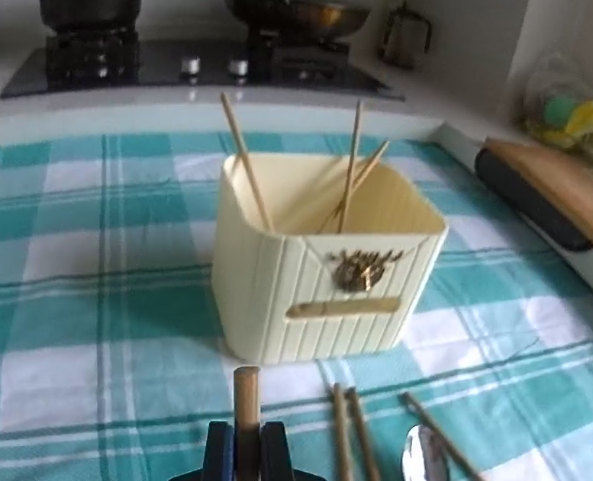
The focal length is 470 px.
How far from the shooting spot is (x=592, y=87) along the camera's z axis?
91.4 centimetres

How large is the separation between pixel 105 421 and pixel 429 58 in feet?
4.050

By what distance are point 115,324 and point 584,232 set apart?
1.973ft

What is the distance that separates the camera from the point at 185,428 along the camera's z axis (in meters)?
0.308

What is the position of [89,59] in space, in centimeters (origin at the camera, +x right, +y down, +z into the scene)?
(-38.1, -36.3, 80.2)

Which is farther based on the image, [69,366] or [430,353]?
[430,353]

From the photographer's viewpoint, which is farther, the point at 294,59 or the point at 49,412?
the point at 294,59

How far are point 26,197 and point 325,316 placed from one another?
40.8 cm

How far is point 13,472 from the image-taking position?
244 millimetres

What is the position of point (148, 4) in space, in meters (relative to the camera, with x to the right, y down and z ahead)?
(-0.357, -0.628, 1.074)

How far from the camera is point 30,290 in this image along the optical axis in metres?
0.390

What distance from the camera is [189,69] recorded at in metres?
0.791

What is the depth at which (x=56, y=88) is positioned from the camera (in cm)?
69.6

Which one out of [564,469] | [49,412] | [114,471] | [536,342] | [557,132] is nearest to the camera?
[114,471]

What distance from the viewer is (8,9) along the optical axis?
928mm

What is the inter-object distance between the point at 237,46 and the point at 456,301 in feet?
2.812

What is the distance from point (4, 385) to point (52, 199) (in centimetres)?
28.7

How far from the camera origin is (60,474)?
0.251m

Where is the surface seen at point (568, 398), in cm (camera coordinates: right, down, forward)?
(28.1, 14.5, 40.2)

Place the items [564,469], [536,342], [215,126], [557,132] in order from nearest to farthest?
1. [564,469]
2. [536,342]
3. [215,126]
4. [557,132]

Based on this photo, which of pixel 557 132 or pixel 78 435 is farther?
pixel 557 132

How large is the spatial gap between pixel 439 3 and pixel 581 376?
1.074 metres

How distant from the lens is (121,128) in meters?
0.670
